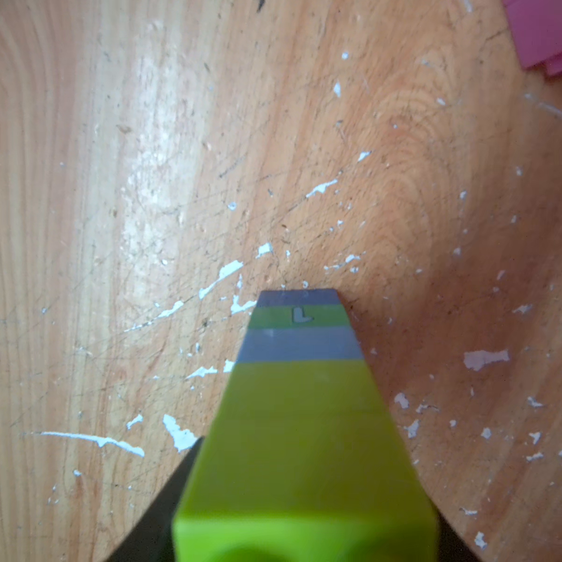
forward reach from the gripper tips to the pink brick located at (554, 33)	1.9 in
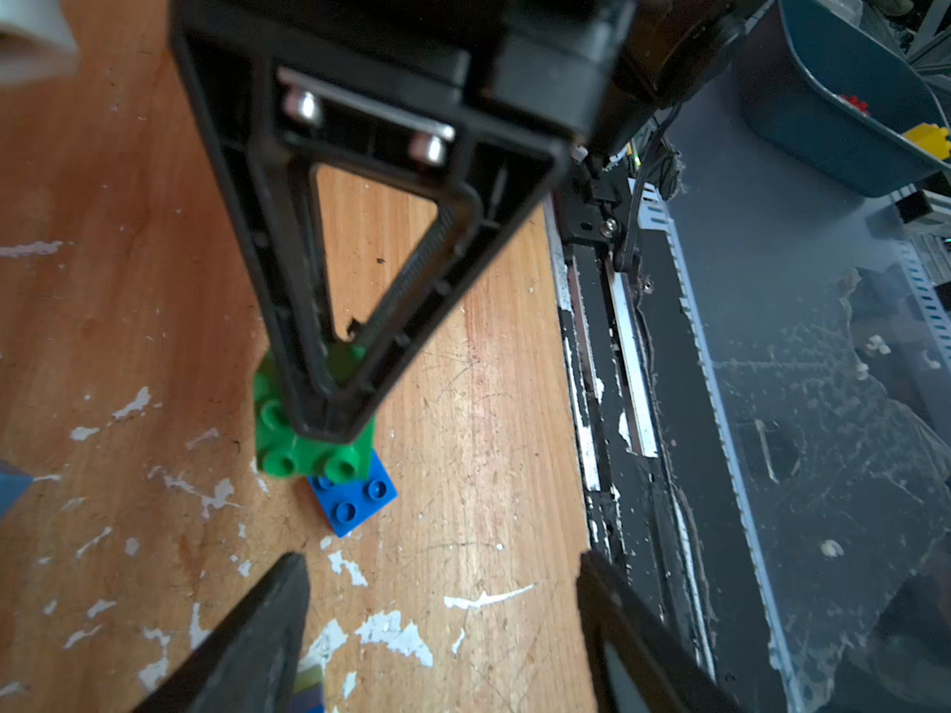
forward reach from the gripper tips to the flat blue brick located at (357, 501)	2.8 in
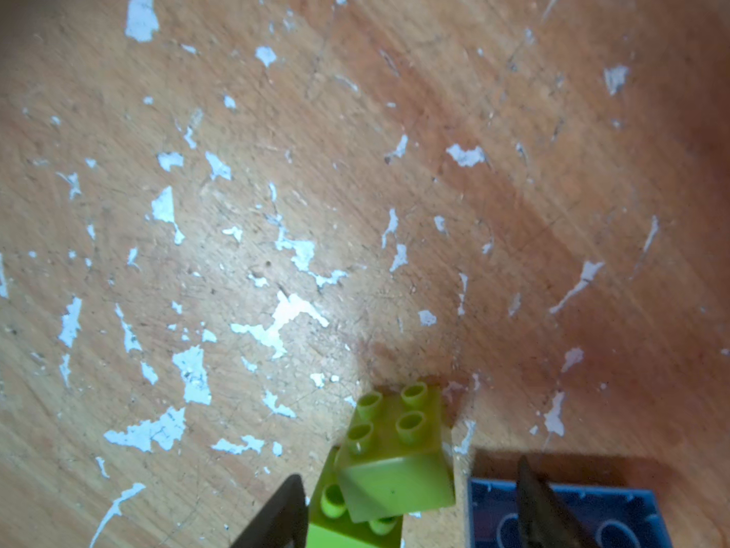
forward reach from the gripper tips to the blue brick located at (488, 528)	0.3 in
